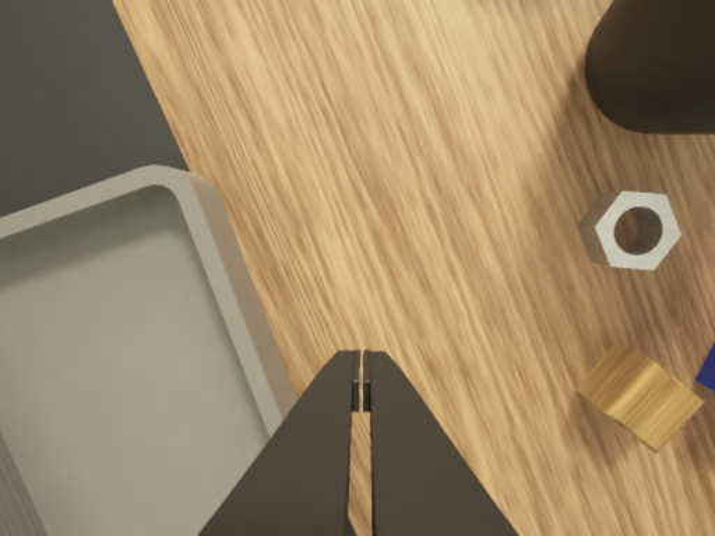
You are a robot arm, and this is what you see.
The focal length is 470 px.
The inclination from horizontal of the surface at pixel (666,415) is 0 deg.
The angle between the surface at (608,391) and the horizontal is 90 deg.
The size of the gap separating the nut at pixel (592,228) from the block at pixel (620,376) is 36 mm.
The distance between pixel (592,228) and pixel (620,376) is 65 mm.
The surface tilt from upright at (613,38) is 8 deg.
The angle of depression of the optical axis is 83 deg.
